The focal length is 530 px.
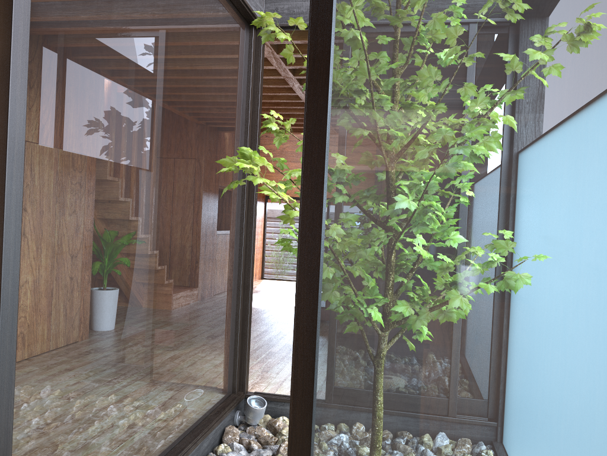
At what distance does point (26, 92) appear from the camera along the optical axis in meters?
1.30

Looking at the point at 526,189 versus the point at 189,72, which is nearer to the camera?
the point at 526,189

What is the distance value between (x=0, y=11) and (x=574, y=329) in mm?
1454

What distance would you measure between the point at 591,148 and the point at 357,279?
51 centimetres

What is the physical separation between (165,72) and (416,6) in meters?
1.39

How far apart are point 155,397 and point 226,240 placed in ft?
3.36

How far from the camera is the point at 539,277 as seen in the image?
1.01 metres

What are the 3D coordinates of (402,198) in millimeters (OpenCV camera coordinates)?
(182, -65, 1062)

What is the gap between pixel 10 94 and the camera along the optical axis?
1251mm

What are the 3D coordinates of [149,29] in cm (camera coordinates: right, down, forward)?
(-63, -77, 202)

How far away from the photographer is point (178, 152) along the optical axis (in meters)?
2.33

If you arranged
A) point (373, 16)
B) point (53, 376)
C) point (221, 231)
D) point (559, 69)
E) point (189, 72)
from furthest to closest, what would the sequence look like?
point (221, 231), point (189, 72), point (53, 376), point (373, 16), point (559, 69)

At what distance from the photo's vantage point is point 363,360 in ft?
3.53

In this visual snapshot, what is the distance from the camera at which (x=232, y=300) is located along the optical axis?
10.4 ft

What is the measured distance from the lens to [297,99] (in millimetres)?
5221

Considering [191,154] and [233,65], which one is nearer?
[191,154]

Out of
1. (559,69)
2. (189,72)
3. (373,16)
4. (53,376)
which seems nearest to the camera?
(559,69)

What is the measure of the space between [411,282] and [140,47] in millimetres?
1463

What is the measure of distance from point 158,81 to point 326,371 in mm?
1503

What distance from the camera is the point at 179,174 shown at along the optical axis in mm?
2345

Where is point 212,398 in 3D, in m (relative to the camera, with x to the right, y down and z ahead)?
(-0.55, 0.93, 2.90)

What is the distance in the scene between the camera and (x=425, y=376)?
105cm
